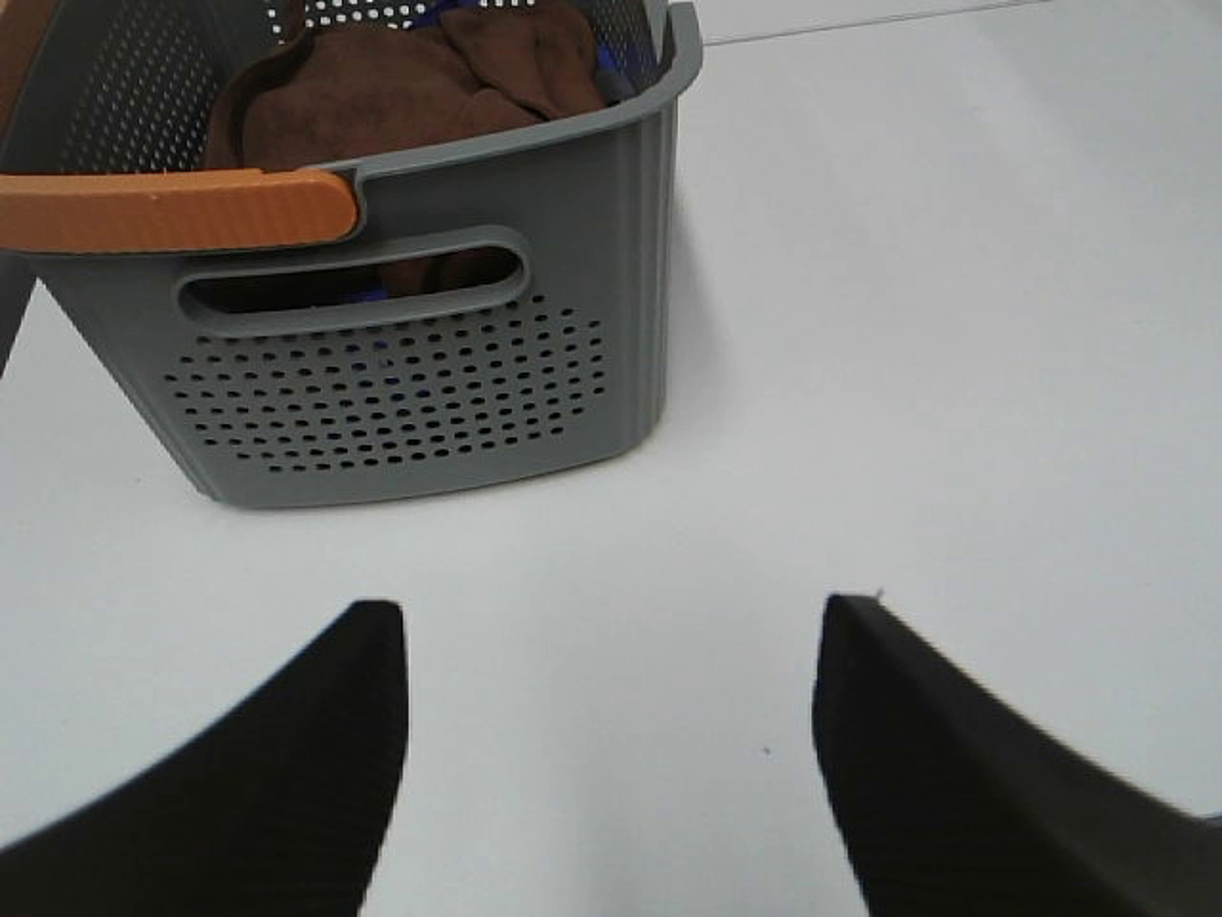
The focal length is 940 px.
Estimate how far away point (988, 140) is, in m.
0.60
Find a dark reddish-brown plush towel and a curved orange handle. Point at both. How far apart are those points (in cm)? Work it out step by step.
Dark reddish-brown plush towel: at (384, 86), depth ≈ 43.3 cm
Curved orange handle: at (174, 209), depth ≈ 28.9 cm
Offset across the image ≈ 9.2 cm
Depth offset = 43.3 − 28.9 = 14.4 cm
Distance = √(offset across the image² + depth offset²) = √(9.2² + 14.4²) = 17.1 cm
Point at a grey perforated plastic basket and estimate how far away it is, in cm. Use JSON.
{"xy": [422, 402], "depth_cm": 38.1}
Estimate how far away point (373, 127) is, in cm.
42.1
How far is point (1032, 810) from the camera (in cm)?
7.2
